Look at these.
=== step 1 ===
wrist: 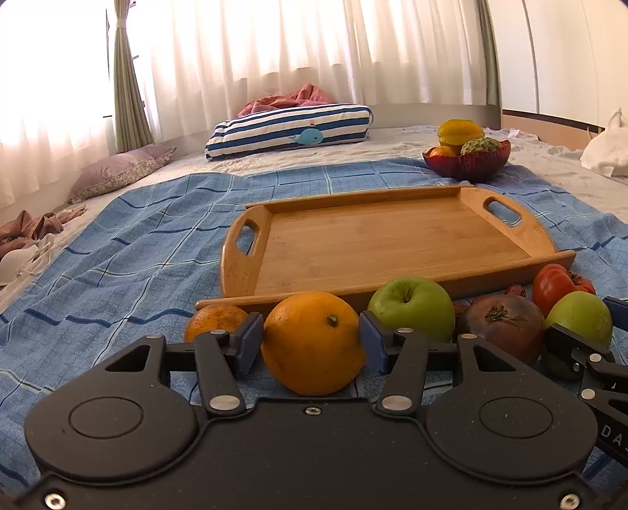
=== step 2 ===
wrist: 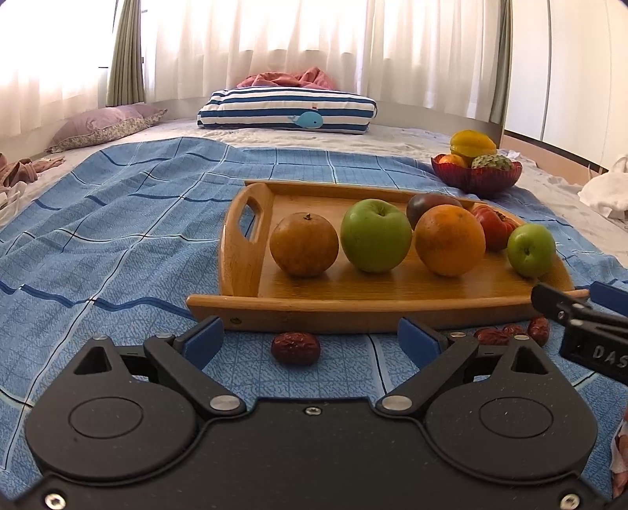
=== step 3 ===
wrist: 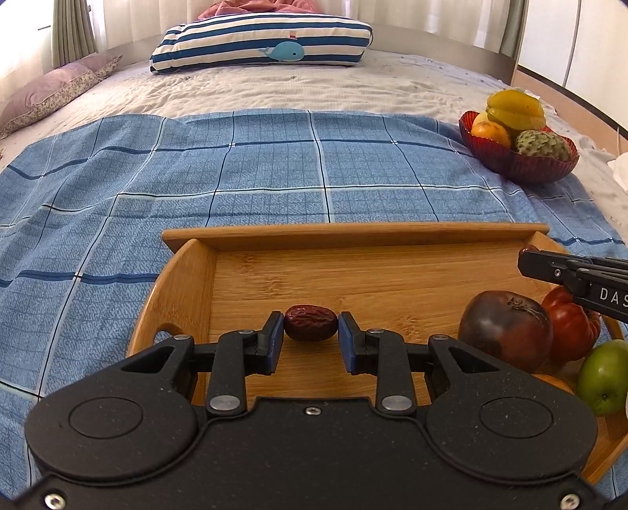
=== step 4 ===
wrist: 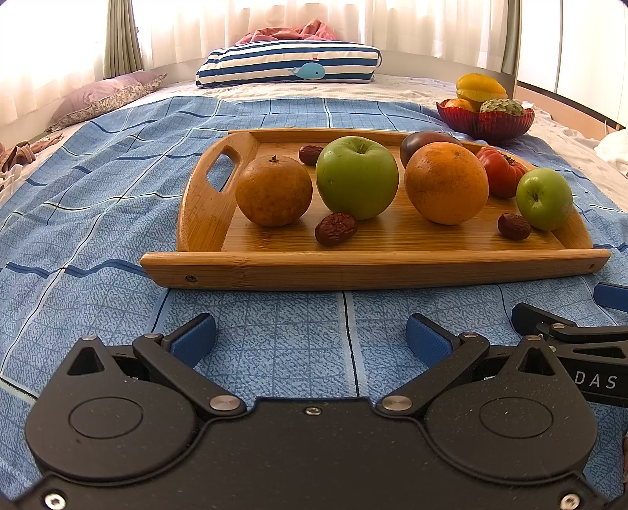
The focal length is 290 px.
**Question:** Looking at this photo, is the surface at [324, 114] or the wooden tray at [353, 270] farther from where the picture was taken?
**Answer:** the surface at [324, 114]

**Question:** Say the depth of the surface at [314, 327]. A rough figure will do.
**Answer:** 150 mm

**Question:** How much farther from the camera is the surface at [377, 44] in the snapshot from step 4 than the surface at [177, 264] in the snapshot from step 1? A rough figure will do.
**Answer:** 960 mm

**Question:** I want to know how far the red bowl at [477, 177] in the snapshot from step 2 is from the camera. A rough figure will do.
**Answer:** 514 mm

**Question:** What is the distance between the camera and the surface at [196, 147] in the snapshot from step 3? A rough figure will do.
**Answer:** 342 mm

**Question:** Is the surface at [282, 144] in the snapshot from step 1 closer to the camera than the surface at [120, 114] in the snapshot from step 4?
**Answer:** no

